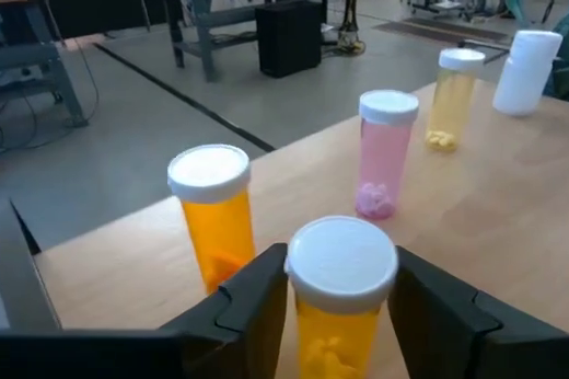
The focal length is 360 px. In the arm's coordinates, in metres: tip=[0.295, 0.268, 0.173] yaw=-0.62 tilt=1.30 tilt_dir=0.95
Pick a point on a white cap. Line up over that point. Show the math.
White cap: pixel (339, 257)
Where the gripper would land: (342, 262)
Offset right in the picture ≈ -0.003 m
Offset up in the picture ≈ -0.018 m
Picture right, in the arm's axes = (cos(yaw), sin(yaw)) = (cos(-0.62), sin(-0.62)) = (0.814, -0.581)
Picture up, in the arm's axes = (-sin(yaw), cos(yaw)) = (0.581, 0.814)
Move = offset right * picture right + offset up * picture up = -0.003 * (0.814, -0.581) + (-0.018) * (0.581, 0.814) = (-0.013, -0.013) m
Target = tip + move = (0.295, 0.268) + (-0.013, -0.013) = (0.282, 0.255) m
Distance to move = sqrt((-0.013)^2 + (-0.013)^2) = 0.018 m
Lined up before the move (within 0.02 m)? 0.018 < 0.02, so yes
